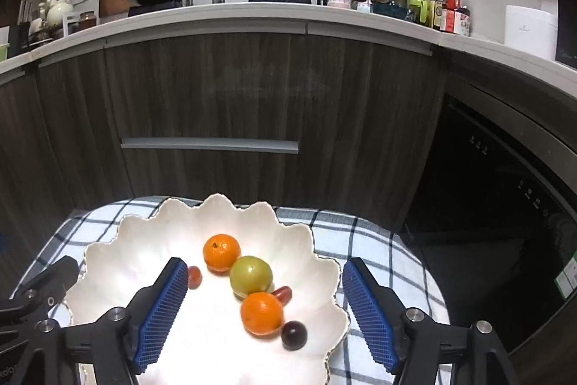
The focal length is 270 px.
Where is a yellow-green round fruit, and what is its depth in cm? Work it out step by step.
Pixel: (251, 274)
Opposite edges: (229, 281), (271, 268)
Apparent size = √((271 - 229)² + (281 - 268)²) = 44 px
Physical size ≈ 4.7 cm
Distance from the camera = focal length × physical size / apparent size = 270 × 4.7 / 44 = 28.8 cm
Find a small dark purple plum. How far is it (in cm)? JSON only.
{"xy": [295, 334], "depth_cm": 22.3}
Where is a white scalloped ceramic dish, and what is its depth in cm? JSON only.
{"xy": [107, 262], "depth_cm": 26.6}
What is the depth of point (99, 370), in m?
0.05
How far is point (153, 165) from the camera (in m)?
0.83
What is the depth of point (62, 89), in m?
0.68
